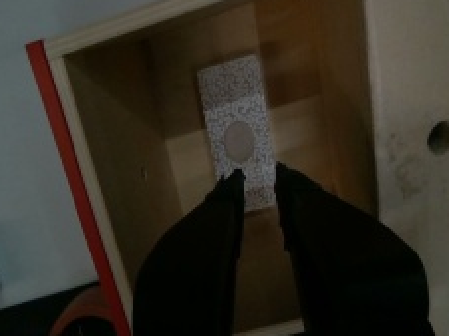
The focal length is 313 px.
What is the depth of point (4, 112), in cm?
20.2
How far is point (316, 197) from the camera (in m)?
0.107
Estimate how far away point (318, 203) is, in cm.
10.3
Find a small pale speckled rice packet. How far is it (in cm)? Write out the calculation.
Location: (237, 106)
Opposite edges: (209, 140), (271, 128)
Span in the image = √((271 - 209)² + (140 - 128)²) = 63 px
True span ≈ 3.7 cm
Distance = focal length · true span / span in the image = 313 · 3.7 / 63 = 18.4 cm
